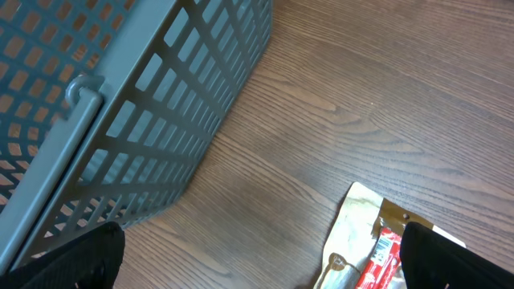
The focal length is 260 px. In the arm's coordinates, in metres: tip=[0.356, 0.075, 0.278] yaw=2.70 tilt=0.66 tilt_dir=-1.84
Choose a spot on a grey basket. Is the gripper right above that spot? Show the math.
Grey basket: pixel (201, 56)
Spot straight below the gripper: (283, 206)
Error right in the picture ≈ -0.062 m
Error up in the picture ≈ 0.131 m
Picture right, in the arm's axes = (cos(yaw), sin(yaw)) = (cos(2.70), sin(2.70)) = (-0.904, 0.427)
Picture up, in the arm's axes = (-sin(yaw), cos(yaw)) = (-0.427, -0.904)
Move = error right · picture right + error up · picture up = -0.062 · (-0.904, 0.427) + 0.131 · (-0.427, -0.904) = (0.000, -0.145) m
Goal = tip + move = (0.356, 0.075) + (0.000, -0.145) = (0.356, -0.070) m
Distance to move = √(0.000² + (-0.145)²) = 0.145 m
Lined up (within 0.02 m)? 0.145 ≥ 0.02, so no
